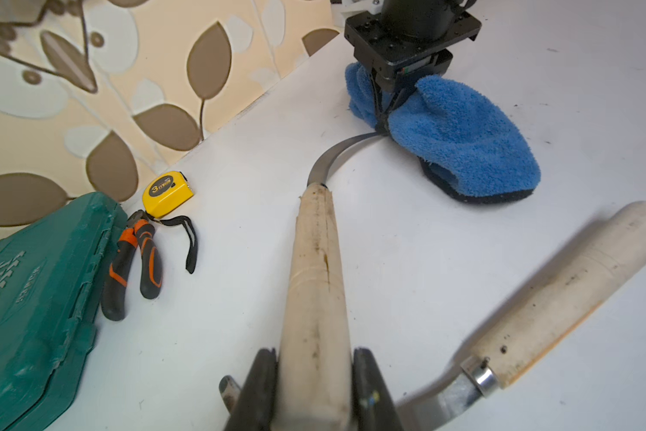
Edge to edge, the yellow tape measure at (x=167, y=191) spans 0.059 m.
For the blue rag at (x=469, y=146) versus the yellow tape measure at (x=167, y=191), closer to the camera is the blue rag.
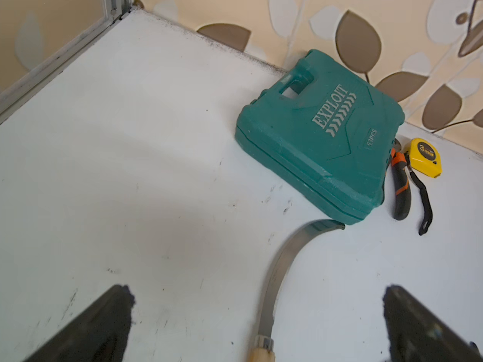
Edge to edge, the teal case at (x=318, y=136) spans 0.179 m.
